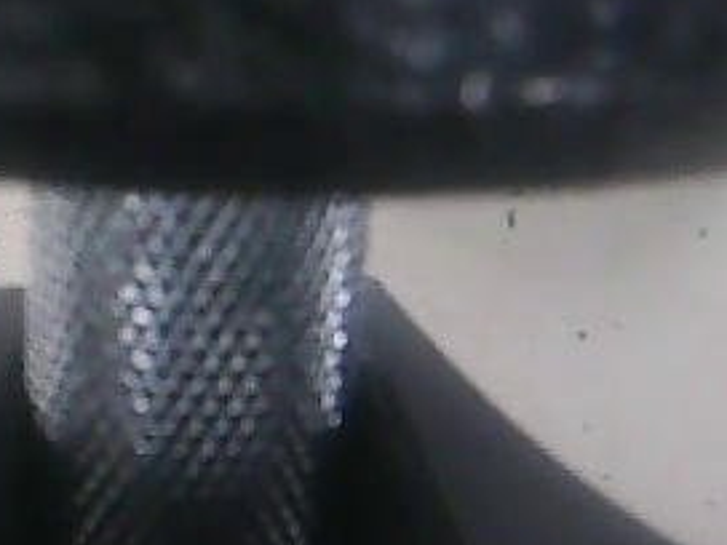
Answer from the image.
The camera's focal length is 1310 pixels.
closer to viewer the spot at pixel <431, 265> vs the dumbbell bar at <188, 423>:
the dumbbell bar at <188, 423>
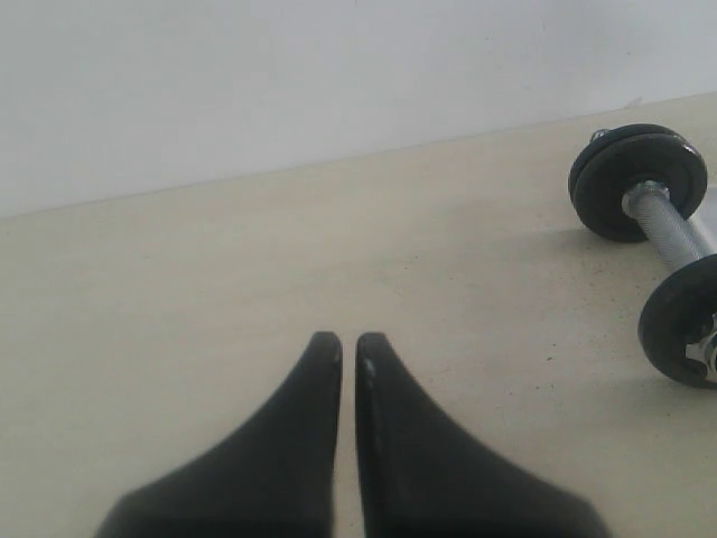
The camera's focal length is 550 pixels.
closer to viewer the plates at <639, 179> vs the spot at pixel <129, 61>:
the plates at <639, 179>
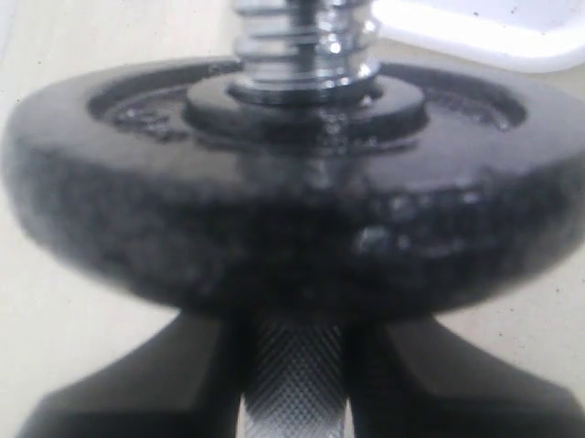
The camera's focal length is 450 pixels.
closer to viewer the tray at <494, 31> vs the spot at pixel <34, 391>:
the tray at <494, 31>
